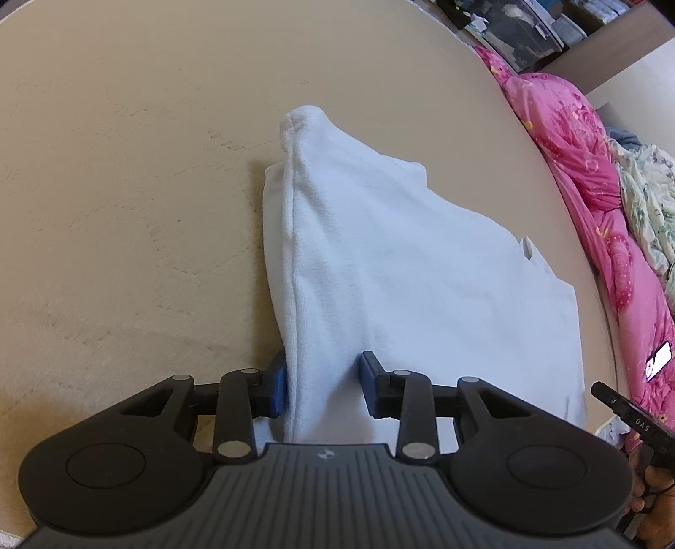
Operator: distance camera the spot at (188, 240)
Answer in mm. No need to be exact.
Robot: ~146 mm
Operator: does the spot at (137, 65) sit further than 300 mm away from the lens
Robot: No
Operator: The spot at (182, 318) — depth? Answer in mm. No need to be exact.
Robot: ~132 mm
Operator: Does the spot at (208, 73) appear deeper in the image than the spot at (505, 157)?
Robot: No
